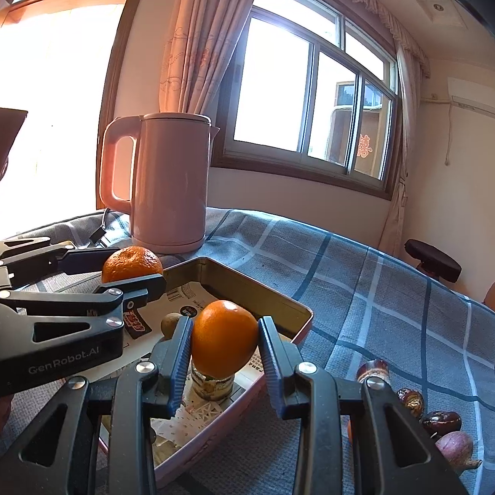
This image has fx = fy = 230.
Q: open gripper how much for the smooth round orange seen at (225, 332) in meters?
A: roughly 0.032 meters
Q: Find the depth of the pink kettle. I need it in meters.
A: roughly 0.327 meters
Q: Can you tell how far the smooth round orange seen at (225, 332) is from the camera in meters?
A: roughly 0.102 meters
